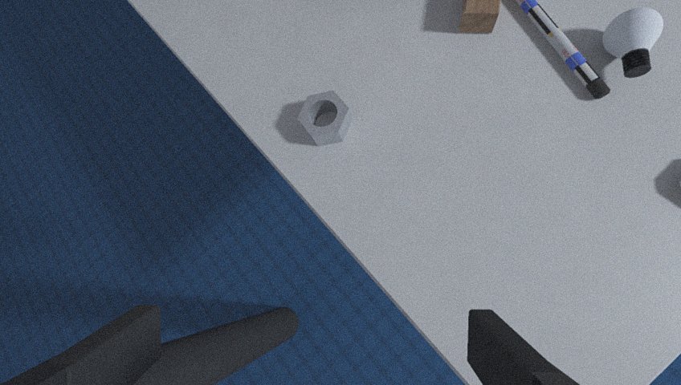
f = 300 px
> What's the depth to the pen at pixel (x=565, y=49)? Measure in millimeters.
196 mm
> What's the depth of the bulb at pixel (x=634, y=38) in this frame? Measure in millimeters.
176 mm
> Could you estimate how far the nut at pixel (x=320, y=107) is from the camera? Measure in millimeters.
221 mm
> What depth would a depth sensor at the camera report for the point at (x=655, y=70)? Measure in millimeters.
189 mm
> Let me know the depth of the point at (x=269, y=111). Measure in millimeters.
238 mm
